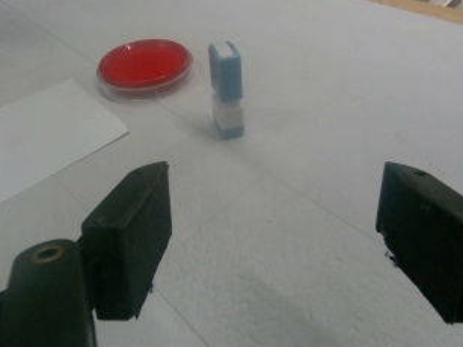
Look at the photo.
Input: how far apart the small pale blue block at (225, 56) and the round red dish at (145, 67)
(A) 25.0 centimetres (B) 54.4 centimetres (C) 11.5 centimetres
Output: (C)
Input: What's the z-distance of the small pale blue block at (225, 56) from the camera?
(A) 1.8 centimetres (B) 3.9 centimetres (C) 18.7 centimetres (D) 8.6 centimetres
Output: (C)
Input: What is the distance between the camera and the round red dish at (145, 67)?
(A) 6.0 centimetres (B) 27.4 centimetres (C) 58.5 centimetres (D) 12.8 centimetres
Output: (B)
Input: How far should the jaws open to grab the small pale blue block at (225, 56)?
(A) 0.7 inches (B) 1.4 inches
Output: (A)
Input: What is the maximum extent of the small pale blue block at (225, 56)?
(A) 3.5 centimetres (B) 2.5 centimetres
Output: (A)
